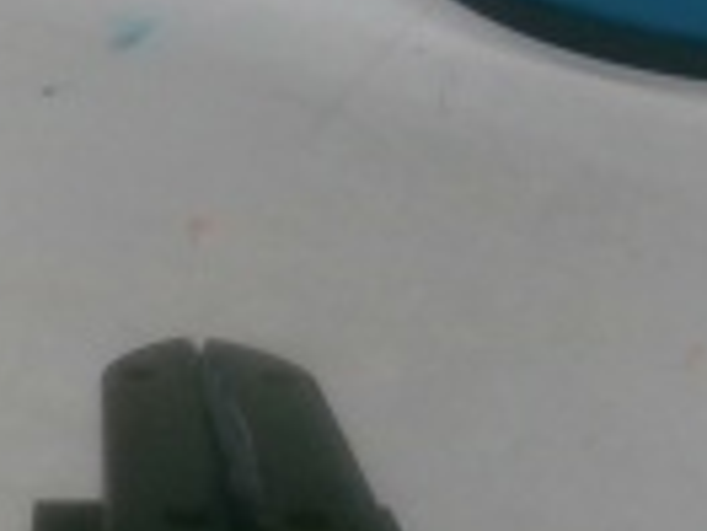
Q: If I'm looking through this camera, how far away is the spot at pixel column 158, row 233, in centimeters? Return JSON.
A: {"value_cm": 18.5}
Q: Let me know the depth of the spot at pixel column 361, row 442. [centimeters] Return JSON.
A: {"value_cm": 15.3}
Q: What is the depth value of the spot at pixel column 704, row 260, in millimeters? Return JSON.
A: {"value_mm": 183}
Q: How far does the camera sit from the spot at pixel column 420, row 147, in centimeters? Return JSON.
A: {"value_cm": 20.3}
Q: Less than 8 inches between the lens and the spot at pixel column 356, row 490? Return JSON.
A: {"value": true}
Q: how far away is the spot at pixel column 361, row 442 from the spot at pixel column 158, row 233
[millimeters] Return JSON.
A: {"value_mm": 53}
